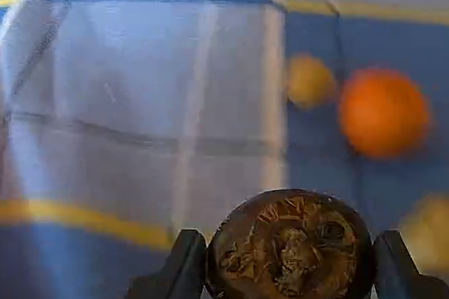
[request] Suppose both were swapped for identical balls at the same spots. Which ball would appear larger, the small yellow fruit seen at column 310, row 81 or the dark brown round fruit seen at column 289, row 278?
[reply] The dark brown round fruit
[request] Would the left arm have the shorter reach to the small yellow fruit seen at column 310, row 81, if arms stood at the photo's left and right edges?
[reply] No
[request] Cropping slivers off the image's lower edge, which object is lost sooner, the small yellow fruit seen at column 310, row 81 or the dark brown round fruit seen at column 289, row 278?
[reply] The dark brown round fruit
